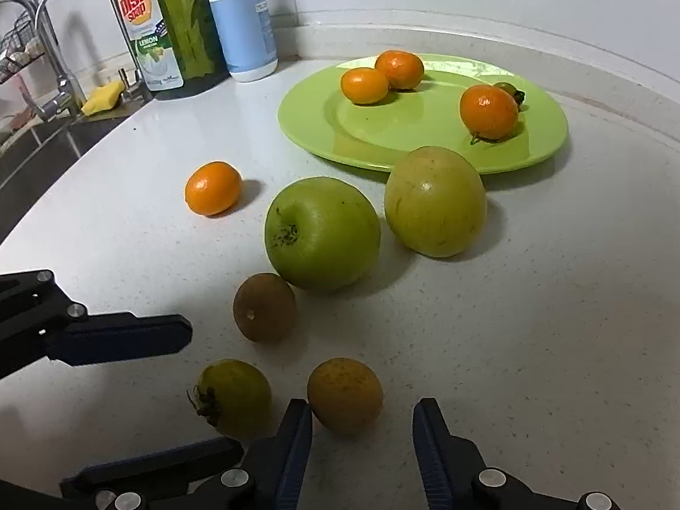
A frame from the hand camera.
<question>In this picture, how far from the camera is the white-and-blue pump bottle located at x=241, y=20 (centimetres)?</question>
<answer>Somewhere near 28.2 cm.</answer>
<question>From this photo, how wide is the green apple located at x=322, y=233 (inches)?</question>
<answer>About 2.0 in.</answer>
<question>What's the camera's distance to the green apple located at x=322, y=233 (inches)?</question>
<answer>Looks like 5.4 in.</answer>
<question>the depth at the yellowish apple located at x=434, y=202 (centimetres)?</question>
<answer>It's about 14.7 cm away.</answer>
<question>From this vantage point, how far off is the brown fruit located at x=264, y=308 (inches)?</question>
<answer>Roughly 5.6 in from the viewpoint.</answer>
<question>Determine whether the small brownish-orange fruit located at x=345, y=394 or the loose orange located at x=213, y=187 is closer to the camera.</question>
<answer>The small brownish-orange fruit is the nearer one.</answer>
